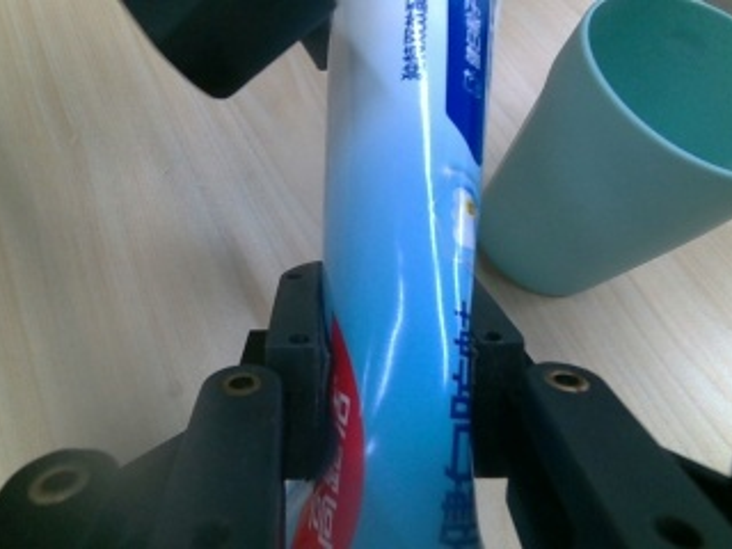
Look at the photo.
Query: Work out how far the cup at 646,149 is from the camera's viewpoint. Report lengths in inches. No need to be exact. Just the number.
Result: 6
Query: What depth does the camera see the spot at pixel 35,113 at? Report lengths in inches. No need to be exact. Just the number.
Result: 9
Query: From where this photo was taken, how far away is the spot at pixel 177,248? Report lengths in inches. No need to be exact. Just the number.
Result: 8
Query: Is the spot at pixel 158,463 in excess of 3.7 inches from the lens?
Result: nope
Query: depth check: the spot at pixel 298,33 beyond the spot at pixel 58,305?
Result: nope
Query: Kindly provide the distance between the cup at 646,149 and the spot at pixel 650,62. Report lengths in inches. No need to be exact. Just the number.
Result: 3
